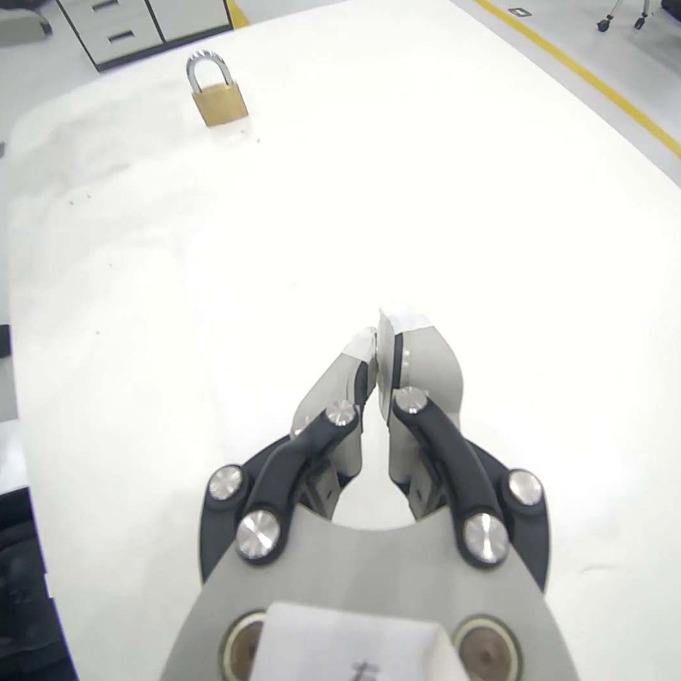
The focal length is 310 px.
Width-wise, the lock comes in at 0.043 m.
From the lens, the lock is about 0.290 m away.
